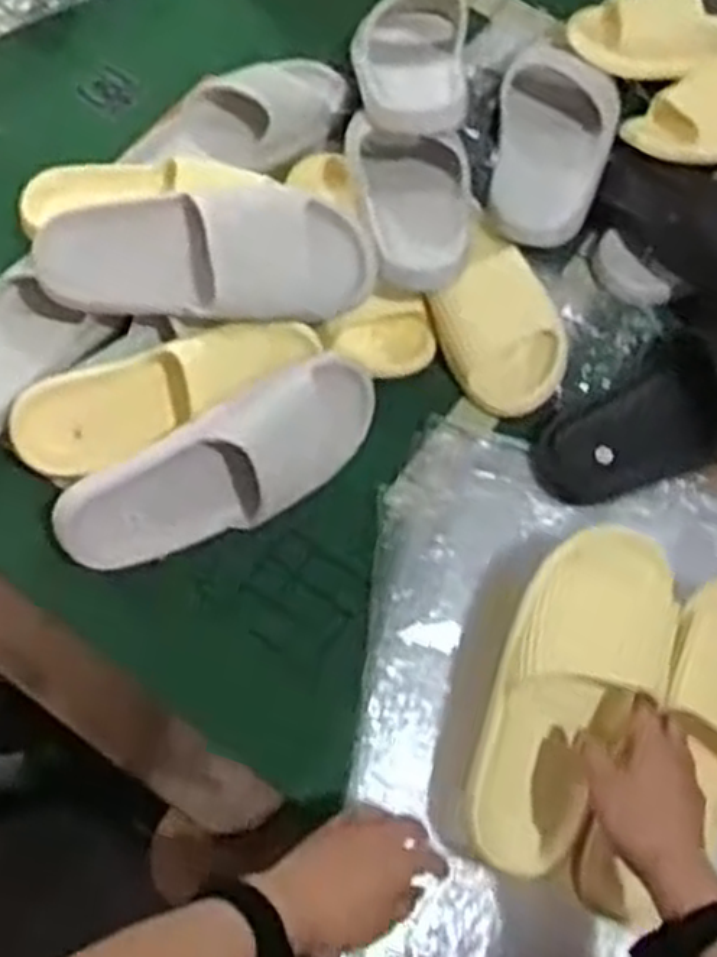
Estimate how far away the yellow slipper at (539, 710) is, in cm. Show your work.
Edge pixels: (635, 531), (513, 877)
Real size across the view ≈ 24.8 cm
Size in pixels = sqrt((635 - 513)^2 + (877 - 531)^2) = 367 px
Focal length ≈ 1080 px
Distance from the camera = focal length * real size / size in pixels = 1080 * 24.8 / 367 = 73.0 cm
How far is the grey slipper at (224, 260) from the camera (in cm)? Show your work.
Edge pixels: (29, 251), (375, 253)
Real size across the view ≈ 28.4 cm
Size in pixels = sqrt((375 - 29)^2 + (253 - 251)^2) = 346 px
Distance from the camera = focal length * real size / size in pixels = 1080 * 28.4 / 346 = 88.6 cm
